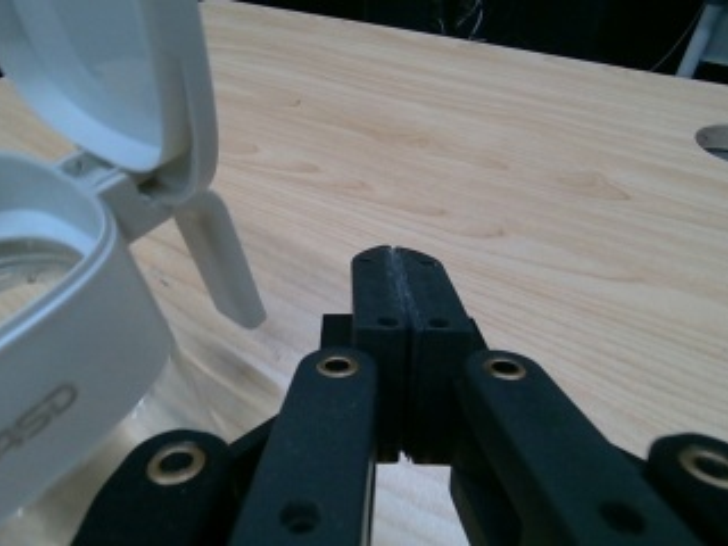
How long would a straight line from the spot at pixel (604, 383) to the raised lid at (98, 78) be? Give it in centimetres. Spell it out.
Nineteen centimetres.

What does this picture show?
A black robot gripper is over a light wood-grain tabletop, beside a container with a white rim and an open lid.

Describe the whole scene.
A black gripper with its fingers closed together points out over a pale wood-grain table. On the left is a container with a white top, its hinged lid standing open and some grey lettering on its side. The area beyond the far edge of the table is dark, and part of a round dark fitting shows in the tabletop at the right.

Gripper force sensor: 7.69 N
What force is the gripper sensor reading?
The gripper force sensor reads 7.69 N.

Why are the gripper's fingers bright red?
They aren't red; they're black.

